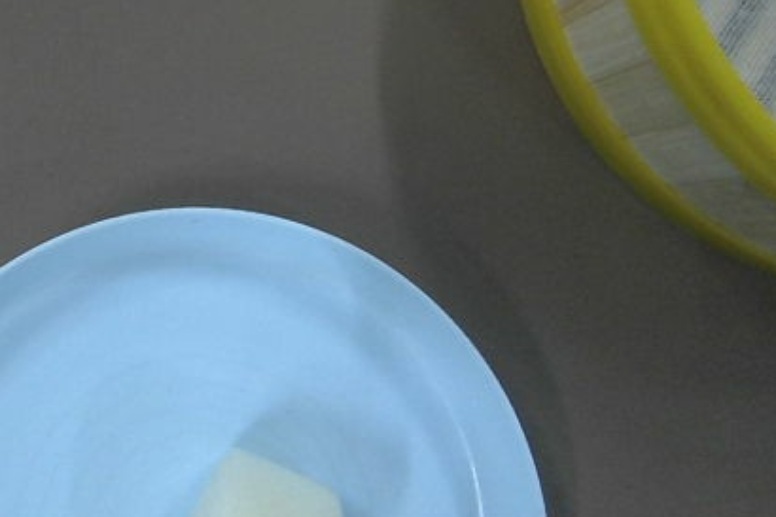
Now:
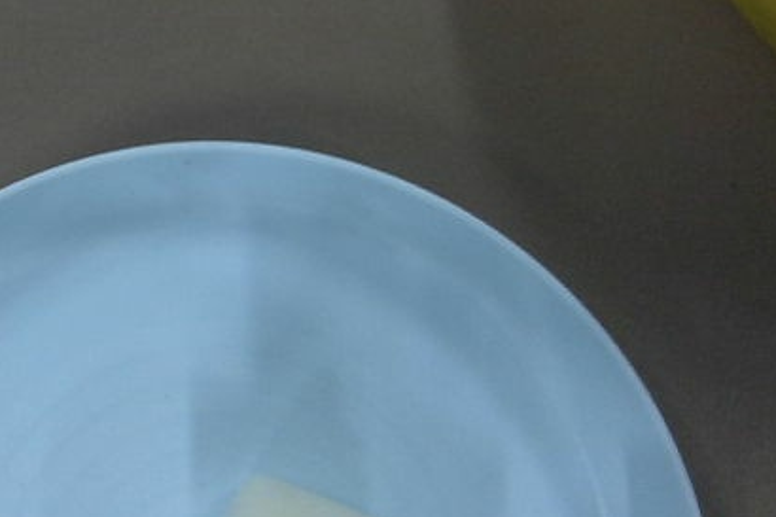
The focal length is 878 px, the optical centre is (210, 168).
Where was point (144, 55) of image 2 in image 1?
[162, 140]
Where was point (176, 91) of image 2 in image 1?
[185, 168]
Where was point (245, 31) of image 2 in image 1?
[236, 126]
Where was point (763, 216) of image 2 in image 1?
[596, 278]
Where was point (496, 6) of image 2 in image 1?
[416, 119]
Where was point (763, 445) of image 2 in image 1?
[592, 441]
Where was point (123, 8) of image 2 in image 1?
[149, 105]
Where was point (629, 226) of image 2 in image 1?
[503, 280]
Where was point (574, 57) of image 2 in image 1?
[469, 158]
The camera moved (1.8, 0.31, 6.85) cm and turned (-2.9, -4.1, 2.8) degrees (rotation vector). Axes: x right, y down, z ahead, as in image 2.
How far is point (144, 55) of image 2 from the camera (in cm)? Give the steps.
Same point in image 1: (162, 140)
Lens distortion: small
With the camera's turn undone = (162, 140) rotated by (2.9, 4.1, -2.8) degrees = (222, 96)
Shift in x = 222 - 144 = 78 px
Pixels from centre = 222 - 210 = 12 px
Depth = (focal length * move right - pixels from centre * move ahead) / shift = (878 * 1.8 - 12 * 6.85) / 78 = (1580.4 - 82.2) / 78 = 1498.2 / 78 = 19.2 cm
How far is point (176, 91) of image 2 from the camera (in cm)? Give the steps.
Same point in image 1: (185, 168)
Lens distortion: small
With the camera's turn undone = (185, 168) rotated by (2.9, 4.1, -2.8) degrees = (247, 123)
Shift in x = 247 - 176 = 71 px
Pixels from centre = 247 - 210 = 37 px
Depth = (focal length * move right - pixels from centre * move ahead) / shift = (878 * 1.8 - 37 * 6.85) / 71 = (1580.4 - 253.45) / 71 = 1326.95 / 71 = 18.7 cm
